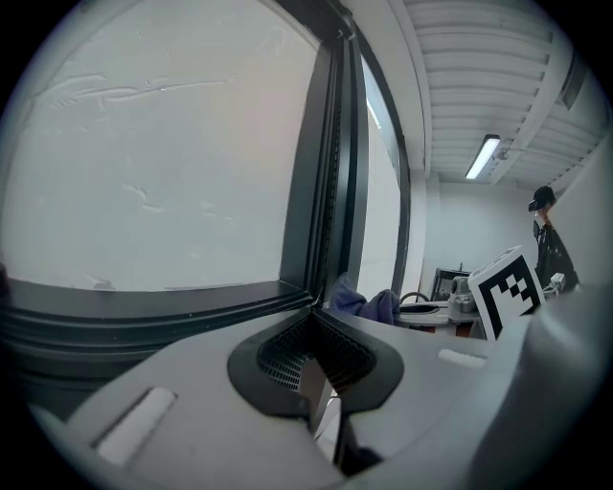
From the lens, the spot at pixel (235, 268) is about 17.8 centimetres away.
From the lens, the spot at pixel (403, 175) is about 157.7 centimetres away.
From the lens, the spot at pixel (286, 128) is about 21.5 centimetres away.
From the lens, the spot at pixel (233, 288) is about 16.9 centimetres away.
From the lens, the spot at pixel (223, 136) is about 14.2 centimetres away.
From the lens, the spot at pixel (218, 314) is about 11.3 centimetres away.
